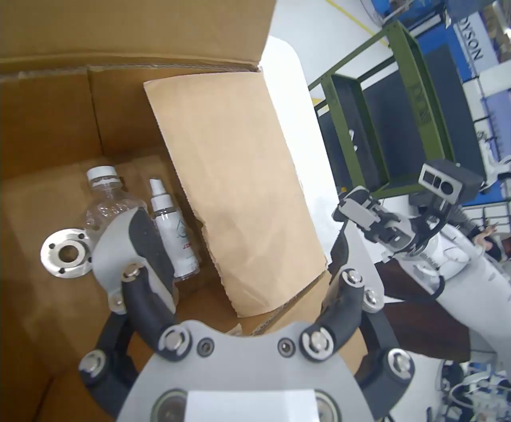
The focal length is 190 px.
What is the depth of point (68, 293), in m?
0.200
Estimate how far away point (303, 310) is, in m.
0.185
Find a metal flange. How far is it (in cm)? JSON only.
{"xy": [66, 254], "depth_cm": 20.3}
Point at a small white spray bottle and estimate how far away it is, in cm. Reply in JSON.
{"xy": [174, 231], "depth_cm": 25.0}
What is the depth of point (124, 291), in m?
0.072
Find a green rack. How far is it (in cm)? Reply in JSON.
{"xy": [379, 119], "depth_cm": 111.1}
